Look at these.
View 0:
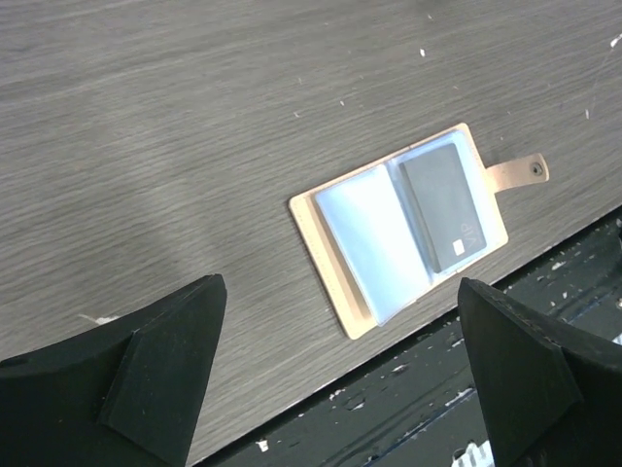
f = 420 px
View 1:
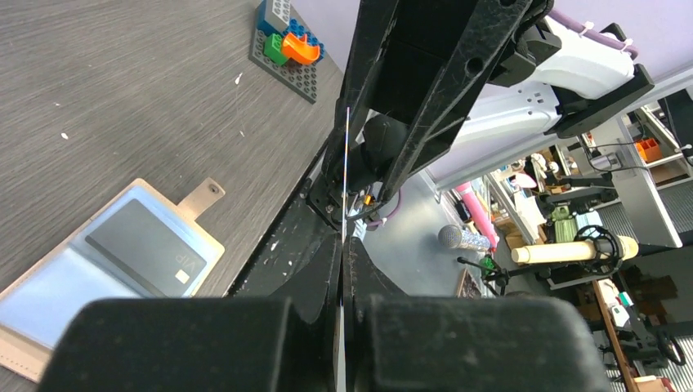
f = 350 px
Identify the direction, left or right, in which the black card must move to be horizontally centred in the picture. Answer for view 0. left
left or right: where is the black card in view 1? left
